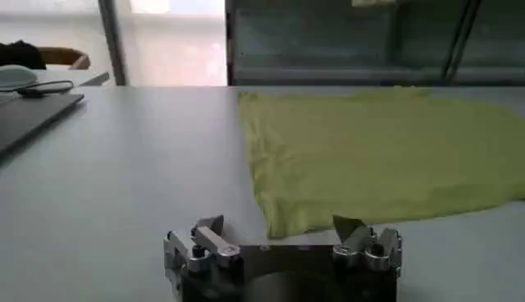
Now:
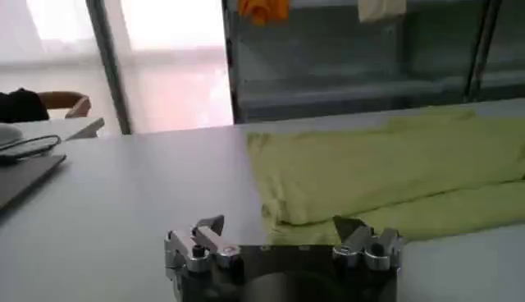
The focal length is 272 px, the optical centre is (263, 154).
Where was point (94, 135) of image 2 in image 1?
[101, 85]
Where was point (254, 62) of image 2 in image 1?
[252, 36]
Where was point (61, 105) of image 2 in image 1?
[60, 61]
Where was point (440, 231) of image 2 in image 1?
[365, 158]
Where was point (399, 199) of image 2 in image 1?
[344, 140]
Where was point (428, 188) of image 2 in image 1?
[368, 136]
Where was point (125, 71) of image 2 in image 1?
[125, 32]
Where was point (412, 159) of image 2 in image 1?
[365, 119]
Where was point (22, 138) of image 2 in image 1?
[37, 81]
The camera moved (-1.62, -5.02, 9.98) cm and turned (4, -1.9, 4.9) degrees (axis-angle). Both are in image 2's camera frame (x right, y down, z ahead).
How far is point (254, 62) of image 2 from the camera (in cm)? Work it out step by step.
Same point in image 1: (252, 36)
Lens distortion: small
With the camera's turn undone = (252, 36) rotated by (-4, 1.9, -4.9) degrees = (252, 59)
Disparity in y = 59 − 62 = -3 px, too small to triangulate
Depth by eye ≈ 139.0 cm
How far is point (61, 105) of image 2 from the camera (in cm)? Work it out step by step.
Same point in image 1: (60, 61)
Lens distortion: small
With the camera's turn undone = (60, 61) rotated by (-4, 1.9, -4.9) degrees = (71, 100)
Disparity in x = 71 − 61 = 10 px
Pixels from centre = 71 − 263 = -192 px
Depth = (focal length × move right − pixels from centre × move ahead) / disparity = (272 × (-1.62) − (-192) × 9.98) / 10 = (-440.64 − (-1916.16)) / 10 = 1475.52 / 10 = 147.6 cm
